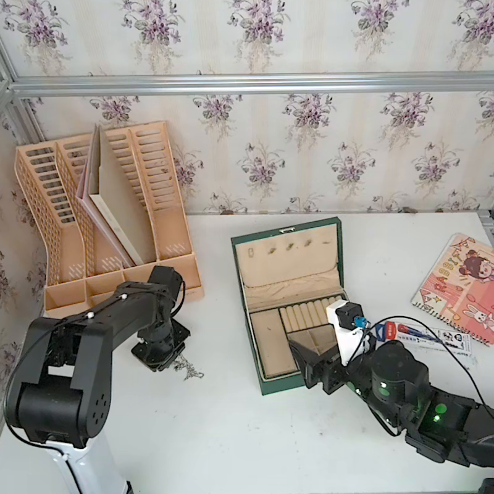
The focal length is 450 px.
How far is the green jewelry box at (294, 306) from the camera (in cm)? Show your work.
Edges: (246, 315), (343, 297)
Physical size ≈ 21.9 cm
Size in pixels = √((343 − 246)² + (315 − 297)²) = 99 px
Distance = focal length × physical size ÷ size in pixels = 450 × 21.9 ÷ 99 = 99.5 cm
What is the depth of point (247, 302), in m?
1.002
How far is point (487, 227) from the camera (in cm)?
123.2
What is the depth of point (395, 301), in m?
1.047
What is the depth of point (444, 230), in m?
1.229
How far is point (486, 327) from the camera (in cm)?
100.0
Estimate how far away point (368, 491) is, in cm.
79.9
